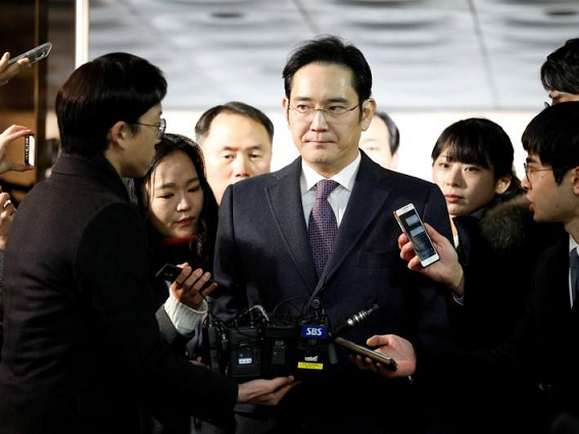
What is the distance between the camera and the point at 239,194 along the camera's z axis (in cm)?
452

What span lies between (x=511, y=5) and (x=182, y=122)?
4.28 metres

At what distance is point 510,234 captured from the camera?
527cm

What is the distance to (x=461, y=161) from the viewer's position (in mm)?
6147

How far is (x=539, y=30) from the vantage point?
12582 mm

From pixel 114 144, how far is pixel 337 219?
0.83 meters

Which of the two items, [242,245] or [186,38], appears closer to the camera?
[242,245]

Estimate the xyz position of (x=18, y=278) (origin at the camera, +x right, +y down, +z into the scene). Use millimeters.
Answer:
(-510, 116, 3513)

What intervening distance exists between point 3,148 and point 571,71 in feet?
5.07

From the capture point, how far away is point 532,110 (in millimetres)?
16635

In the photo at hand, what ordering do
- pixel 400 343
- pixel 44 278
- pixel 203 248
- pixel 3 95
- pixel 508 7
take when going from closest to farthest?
pixel 44 278 < pixel 400 343 < pixel 203 248 < pixel 3 95 < pixel 508 7

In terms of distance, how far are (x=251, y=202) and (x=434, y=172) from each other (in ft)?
6.38

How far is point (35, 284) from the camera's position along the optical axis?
3.46m

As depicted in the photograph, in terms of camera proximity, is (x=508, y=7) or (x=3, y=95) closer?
(x=3, y=95)

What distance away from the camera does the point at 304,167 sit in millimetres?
4519

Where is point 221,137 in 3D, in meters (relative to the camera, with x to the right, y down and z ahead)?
(-0.24, -0.27, 6.41)

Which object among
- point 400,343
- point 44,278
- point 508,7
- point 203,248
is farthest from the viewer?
point 508,7

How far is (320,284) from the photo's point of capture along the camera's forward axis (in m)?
4.22

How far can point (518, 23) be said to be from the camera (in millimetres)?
12332

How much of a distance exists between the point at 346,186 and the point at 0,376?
117 cm

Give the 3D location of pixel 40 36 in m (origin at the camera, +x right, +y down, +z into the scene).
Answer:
(-1.12, -0.81, 8.39)

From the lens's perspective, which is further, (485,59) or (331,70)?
(485,59)

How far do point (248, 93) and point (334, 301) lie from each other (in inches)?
448
